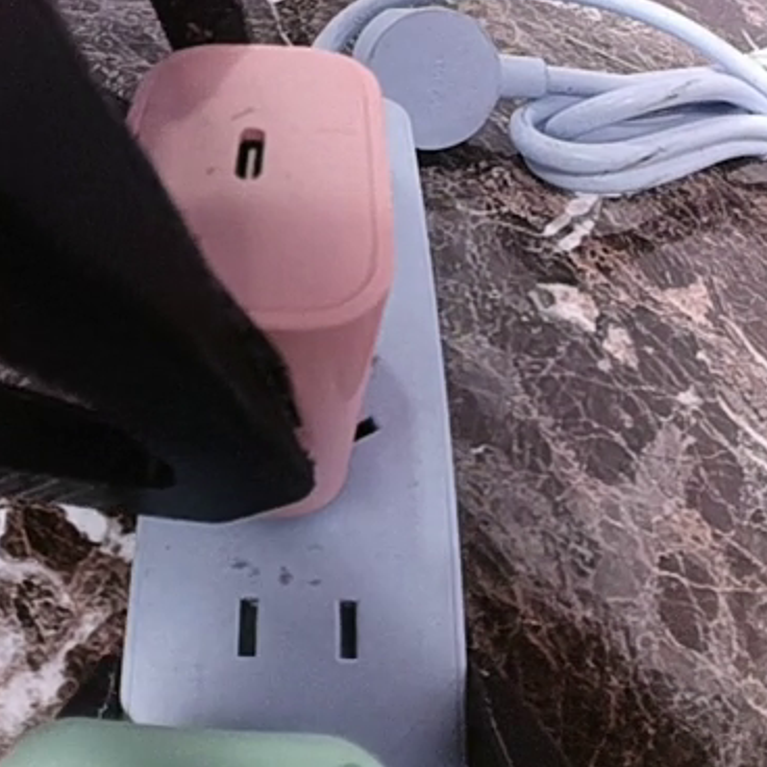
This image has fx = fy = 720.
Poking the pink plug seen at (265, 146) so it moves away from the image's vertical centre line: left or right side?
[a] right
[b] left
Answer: a
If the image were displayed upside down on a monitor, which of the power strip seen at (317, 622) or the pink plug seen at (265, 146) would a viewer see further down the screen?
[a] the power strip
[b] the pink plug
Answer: b
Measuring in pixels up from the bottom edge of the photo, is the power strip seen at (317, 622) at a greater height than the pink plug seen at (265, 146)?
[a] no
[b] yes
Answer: a
